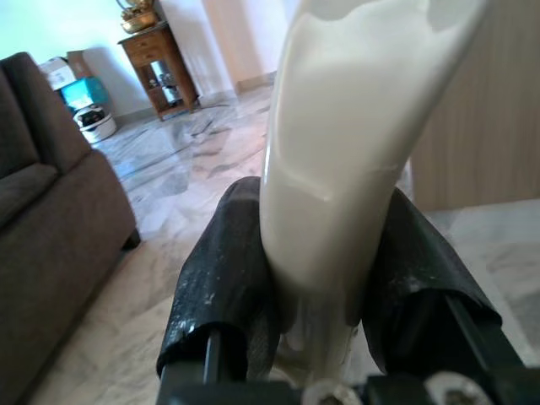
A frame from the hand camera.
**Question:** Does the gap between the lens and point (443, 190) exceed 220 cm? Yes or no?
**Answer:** no

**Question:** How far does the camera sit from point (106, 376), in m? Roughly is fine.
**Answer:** 1.02 m

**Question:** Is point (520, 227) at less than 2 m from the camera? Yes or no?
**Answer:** yes

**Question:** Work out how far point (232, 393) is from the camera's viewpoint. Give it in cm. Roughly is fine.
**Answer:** 10 cm

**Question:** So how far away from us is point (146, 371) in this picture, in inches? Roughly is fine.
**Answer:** 39 in

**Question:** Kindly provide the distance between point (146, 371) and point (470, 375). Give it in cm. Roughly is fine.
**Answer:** 109 cm

